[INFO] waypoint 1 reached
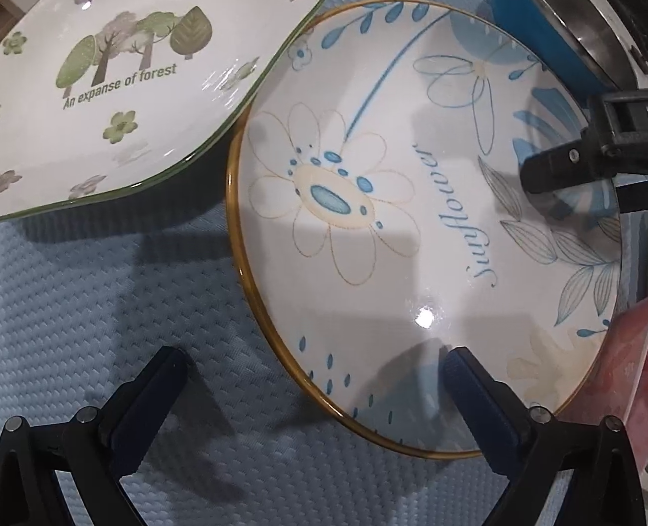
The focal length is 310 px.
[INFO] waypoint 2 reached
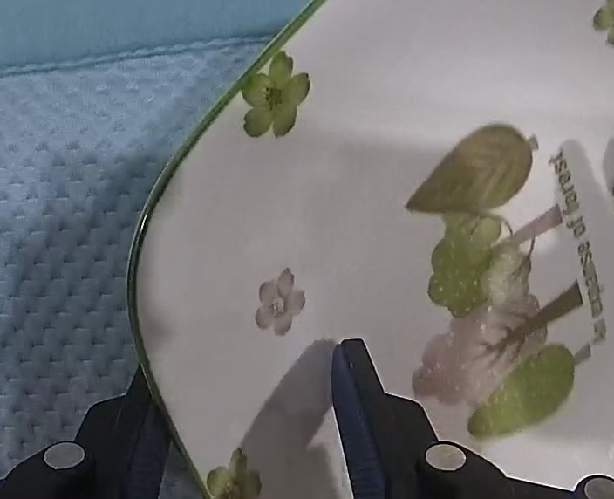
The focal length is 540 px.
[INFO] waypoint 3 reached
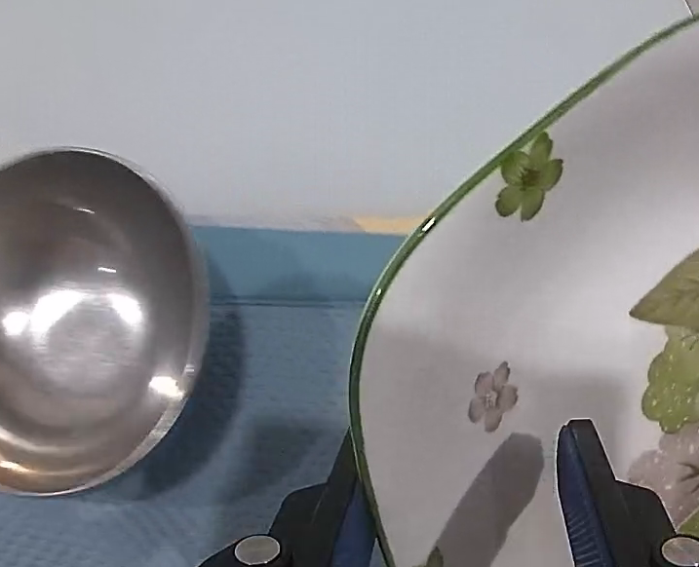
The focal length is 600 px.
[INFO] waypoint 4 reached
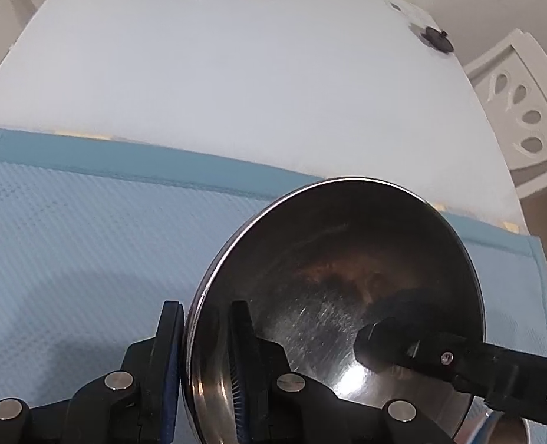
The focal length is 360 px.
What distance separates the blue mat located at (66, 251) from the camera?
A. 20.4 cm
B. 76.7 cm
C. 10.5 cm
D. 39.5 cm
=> A
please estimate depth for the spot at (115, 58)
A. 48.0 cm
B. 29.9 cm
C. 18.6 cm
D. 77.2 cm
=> B
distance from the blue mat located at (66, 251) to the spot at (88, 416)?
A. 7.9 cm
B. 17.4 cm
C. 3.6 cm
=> B
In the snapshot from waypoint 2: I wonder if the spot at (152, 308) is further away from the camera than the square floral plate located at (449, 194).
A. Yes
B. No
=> B
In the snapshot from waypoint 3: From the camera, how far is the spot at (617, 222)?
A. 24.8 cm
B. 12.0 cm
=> B
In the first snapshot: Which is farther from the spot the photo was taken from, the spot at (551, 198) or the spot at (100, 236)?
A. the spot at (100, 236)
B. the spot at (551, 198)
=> B
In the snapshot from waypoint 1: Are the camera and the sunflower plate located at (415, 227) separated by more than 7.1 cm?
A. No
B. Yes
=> B
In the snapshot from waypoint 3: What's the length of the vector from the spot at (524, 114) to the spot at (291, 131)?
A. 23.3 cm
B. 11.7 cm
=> B
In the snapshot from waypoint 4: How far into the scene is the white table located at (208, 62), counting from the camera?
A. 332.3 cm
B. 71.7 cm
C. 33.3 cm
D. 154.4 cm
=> C
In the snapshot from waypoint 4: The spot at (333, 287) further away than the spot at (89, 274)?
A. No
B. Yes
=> A
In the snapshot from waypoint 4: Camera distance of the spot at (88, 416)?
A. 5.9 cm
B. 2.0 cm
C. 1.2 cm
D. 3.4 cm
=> A
